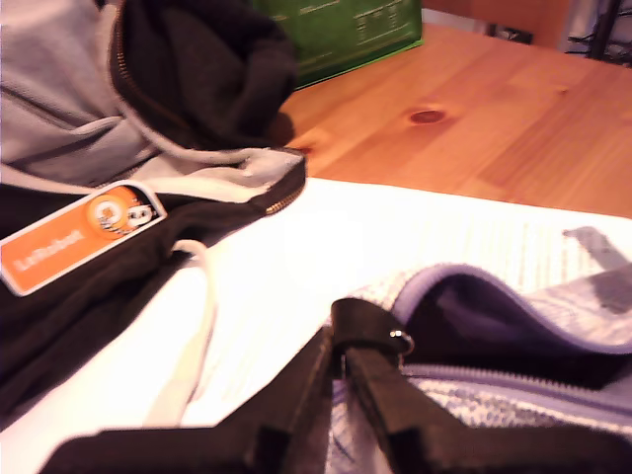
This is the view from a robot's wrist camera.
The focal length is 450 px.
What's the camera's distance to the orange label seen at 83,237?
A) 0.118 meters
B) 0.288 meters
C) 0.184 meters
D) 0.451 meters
B
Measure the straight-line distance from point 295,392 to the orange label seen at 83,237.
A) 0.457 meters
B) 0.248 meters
B
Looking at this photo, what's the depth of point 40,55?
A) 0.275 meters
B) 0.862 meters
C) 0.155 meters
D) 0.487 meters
A
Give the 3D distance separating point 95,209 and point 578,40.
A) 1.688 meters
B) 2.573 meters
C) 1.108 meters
C
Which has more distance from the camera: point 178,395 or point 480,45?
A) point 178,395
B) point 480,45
B
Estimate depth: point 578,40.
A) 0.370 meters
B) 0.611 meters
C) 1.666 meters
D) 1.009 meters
D
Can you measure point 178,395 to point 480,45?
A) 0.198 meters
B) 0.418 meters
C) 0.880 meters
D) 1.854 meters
B
